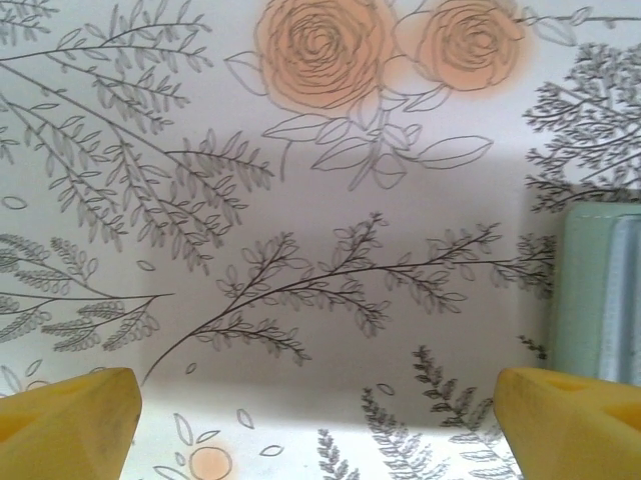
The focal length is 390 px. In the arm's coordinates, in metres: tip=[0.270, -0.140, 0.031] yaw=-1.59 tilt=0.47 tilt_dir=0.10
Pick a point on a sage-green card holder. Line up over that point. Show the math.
Sage-green card holder: at (595, 329)
Where the gripper would land: (335, 359)
Error right in the picture ≈ 0.067 m
Error up in the picture ≈ 0.010 m
Picture right, in the arm's axes = (cos(yaw), sin(yaw)) = (cos(-1.59), sin(-1.59)) = (-0.019, -1.000)
Picture up, in the arm's axes = (-sin(yaw), cos(yaw)) = (1.000, -0.019)
Move = error right · picture right + error up · picture up = 0.067 · (-0.019, -1.000) + 0.010 · (1.000, -0.019) = (0.009, -0.067) m
New position = tip + move = (0.270, -0.140) + (0.009, -0.067) = (0.279, -0.207) m
Length of the move = √(0.009² + (-0.067)²) = 0.068 m
Lined up already (within 0.02 m)? 0.068 ≥ 0.02, so no
